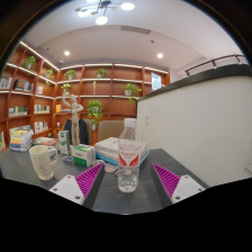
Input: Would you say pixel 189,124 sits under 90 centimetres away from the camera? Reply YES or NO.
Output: YES
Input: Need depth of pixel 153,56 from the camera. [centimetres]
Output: 187.9 centimetres
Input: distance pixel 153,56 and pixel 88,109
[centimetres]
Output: 205.8 centimetres
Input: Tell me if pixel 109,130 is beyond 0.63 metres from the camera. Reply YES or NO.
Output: YES
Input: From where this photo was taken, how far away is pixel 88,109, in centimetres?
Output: 223.3 centimetres
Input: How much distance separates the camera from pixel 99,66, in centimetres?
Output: 219.9 centimetres
